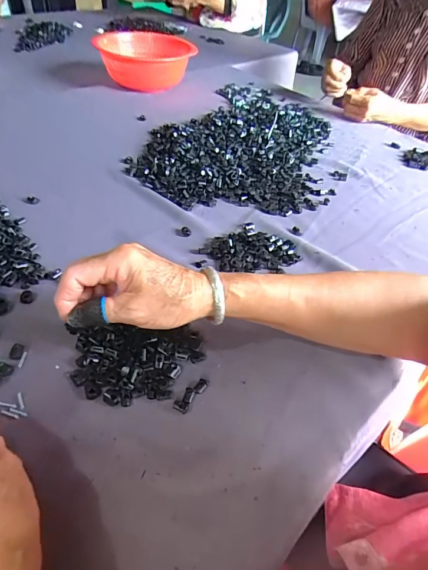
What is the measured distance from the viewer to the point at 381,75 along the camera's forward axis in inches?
38.15

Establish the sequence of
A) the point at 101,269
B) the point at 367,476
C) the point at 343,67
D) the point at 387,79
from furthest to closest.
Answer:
the point at 387,79, the point at 343,67, the point at 367,476, the point at 101,269

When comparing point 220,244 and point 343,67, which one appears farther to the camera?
point 343,67

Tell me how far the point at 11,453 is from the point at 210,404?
0.16 metres

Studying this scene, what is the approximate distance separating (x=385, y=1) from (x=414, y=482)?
1166mm

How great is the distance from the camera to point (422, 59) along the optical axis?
0.89m

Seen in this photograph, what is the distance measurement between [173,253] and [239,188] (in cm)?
18.6

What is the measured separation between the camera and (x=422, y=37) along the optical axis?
878 millimetres

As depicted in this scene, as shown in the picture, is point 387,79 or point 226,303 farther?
point 387,79

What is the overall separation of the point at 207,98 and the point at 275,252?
60.4 cm

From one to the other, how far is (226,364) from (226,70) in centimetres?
98.5

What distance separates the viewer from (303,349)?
37.3 centimetres

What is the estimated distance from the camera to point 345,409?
13.31 inches

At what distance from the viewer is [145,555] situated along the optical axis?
254mm

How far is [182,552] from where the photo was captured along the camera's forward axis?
0.839 ft

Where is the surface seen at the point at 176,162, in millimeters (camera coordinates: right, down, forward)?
(-64, -212, 611)

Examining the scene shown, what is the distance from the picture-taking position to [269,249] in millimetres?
493

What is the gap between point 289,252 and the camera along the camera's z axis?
0.49 metres

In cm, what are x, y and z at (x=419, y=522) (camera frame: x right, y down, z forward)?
(18.3, 21.2, 31.5)

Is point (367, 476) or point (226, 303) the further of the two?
point (367, 476)

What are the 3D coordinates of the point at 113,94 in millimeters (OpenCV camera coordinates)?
(-233, -441, 821)

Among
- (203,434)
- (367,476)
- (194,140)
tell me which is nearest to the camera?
(203,434)

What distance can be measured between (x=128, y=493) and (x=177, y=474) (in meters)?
0.04
